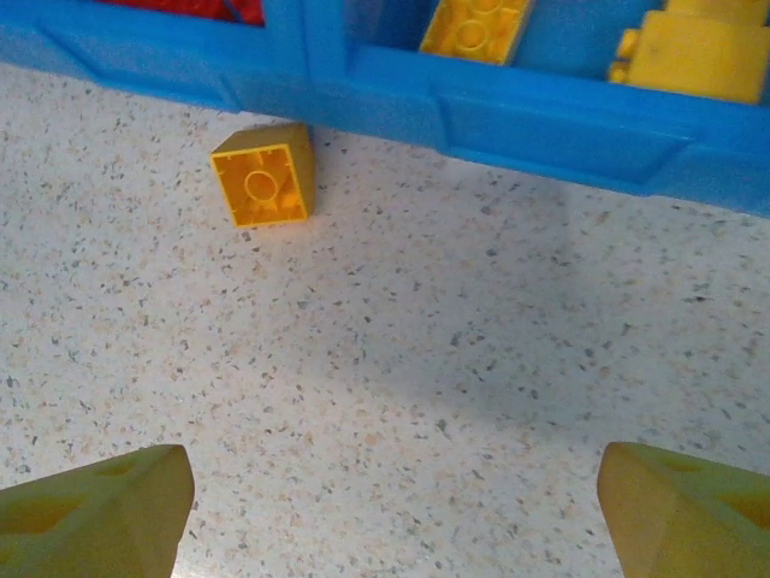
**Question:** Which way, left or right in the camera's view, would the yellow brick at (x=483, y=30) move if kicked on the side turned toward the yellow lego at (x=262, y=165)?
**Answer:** Right.

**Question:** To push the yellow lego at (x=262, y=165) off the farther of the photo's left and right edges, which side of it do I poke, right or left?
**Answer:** Left.

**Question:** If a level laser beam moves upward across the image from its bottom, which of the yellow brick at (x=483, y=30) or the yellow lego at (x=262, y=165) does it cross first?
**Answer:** The yellow lego.

